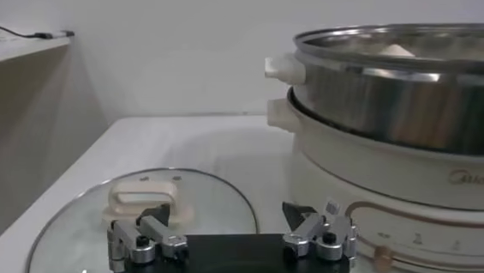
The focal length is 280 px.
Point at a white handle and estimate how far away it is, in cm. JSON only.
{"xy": [284, 69], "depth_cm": 31.7}
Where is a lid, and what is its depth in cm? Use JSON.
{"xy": [68, 254], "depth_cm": 34.3}
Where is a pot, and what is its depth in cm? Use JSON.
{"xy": [387, 81], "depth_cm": 22.4}
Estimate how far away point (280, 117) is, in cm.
35.7
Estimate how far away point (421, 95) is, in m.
0.214
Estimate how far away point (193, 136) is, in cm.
62.2
